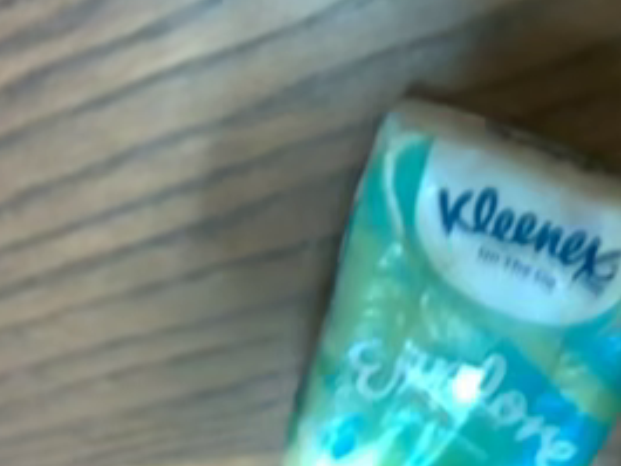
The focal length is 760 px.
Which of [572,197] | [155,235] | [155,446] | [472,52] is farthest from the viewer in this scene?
[155,446]

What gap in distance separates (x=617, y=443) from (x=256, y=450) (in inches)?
3.15

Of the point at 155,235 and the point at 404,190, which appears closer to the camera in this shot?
the point at 404,190

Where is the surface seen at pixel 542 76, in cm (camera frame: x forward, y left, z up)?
(13.3, -4.2, 2.8)

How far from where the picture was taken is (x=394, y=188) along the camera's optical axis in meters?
0.12

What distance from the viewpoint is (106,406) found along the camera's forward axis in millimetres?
180

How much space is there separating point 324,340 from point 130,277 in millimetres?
53

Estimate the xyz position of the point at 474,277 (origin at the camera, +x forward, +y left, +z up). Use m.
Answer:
(0.121, -0.026, -0.007)

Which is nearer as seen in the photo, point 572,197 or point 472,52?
point 572,197

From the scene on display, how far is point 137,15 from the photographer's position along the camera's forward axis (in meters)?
0.14

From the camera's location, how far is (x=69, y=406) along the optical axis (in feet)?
0.60

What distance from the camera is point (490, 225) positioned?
11.6 centimetres

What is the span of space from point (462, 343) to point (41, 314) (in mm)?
98

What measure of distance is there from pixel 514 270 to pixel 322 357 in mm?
38

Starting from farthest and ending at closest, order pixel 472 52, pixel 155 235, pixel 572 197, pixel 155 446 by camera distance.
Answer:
pixel 155 446 > pixel 155 235 > pixel 472 52 > pixel 572 197

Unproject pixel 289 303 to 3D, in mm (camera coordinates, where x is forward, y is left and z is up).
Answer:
(160, 4, -15)

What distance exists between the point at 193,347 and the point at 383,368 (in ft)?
0.18

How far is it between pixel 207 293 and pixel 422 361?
0.181 feet

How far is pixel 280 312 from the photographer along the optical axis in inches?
6.36

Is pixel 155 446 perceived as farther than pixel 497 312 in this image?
Yes

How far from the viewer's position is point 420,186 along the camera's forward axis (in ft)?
0.39

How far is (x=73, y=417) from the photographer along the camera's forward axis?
7.21 inches

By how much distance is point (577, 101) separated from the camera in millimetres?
133
